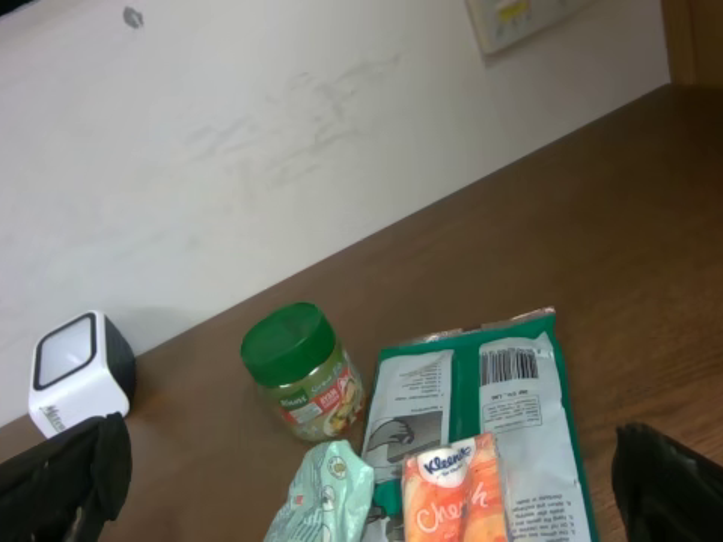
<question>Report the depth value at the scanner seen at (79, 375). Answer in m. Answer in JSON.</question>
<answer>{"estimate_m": 0.497}</answer>
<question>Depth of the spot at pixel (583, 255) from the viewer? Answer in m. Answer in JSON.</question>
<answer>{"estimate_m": 0.420}</answer>
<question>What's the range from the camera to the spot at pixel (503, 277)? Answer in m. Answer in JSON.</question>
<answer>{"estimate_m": 0.443}</answer>
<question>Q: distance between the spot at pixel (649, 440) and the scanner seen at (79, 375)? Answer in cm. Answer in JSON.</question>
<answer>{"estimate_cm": 54.1}</answer>
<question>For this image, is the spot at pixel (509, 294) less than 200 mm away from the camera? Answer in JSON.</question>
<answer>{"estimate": false}</answer>
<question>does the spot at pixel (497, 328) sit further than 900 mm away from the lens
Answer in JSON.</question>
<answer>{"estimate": false}</answer>
